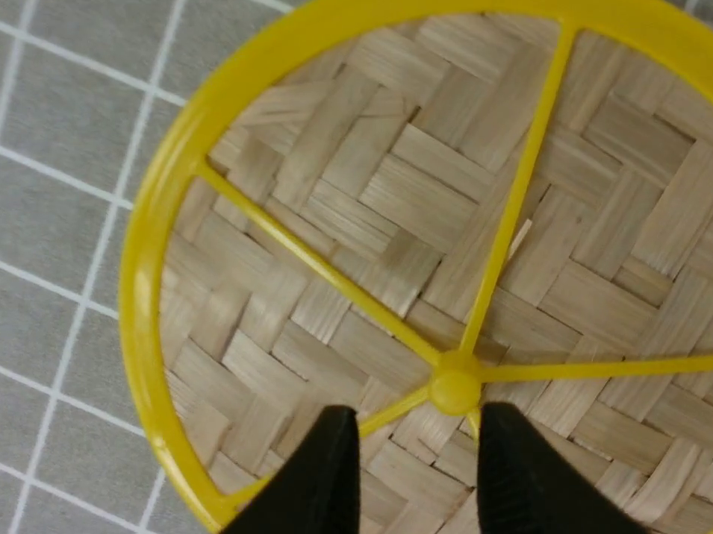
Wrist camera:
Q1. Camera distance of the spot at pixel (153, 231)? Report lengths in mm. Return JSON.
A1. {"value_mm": 218}

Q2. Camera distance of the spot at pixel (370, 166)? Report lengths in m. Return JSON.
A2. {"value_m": 0.194}

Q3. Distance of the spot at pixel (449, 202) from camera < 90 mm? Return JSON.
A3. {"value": false}

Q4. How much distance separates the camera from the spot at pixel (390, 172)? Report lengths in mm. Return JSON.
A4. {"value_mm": 192}

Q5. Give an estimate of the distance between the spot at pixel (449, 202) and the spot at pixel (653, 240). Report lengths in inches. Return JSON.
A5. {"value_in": 2.2}

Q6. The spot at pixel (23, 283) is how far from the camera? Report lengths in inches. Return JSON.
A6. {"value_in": 9.9}

